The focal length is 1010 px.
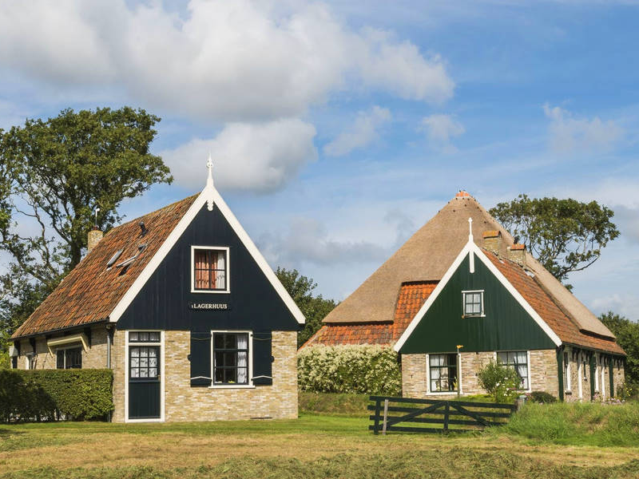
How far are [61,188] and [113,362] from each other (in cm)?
2366

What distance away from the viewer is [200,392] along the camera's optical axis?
28.6 meters

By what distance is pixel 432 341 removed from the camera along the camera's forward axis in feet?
123

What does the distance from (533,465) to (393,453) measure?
3171 millimetres

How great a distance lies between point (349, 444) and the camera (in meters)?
20.8

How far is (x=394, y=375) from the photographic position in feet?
125

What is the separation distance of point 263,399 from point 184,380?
252cm

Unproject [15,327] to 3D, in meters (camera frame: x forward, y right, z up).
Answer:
(51.90, -15.63, -4.54)

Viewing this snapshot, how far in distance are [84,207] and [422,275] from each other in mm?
17094

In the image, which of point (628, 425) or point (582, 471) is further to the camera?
point (628, 425)

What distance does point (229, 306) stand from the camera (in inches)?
1155

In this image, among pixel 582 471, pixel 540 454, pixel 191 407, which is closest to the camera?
pixel 582 471

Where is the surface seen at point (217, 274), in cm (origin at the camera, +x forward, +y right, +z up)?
(2962, -299, -102)

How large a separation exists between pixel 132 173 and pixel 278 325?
21.3 metres

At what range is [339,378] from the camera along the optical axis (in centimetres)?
3871

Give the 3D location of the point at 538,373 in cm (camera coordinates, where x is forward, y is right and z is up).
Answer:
(3585, 782, -477)

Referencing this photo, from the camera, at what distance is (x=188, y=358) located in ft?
93.8

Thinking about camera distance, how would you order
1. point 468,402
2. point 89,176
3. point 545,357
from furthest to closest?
point 89,176 > point 545,357 > point 468,402

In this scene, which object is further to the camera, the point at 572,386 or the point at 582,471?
the point at 572,386

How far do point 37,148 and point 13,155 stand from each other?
1.24 m

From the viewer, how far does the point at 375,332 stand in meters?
41.7

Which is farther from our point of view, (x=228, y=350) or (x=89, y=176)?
(x=89, y=176)

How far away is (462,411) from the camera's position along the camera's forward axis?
77.3 feet
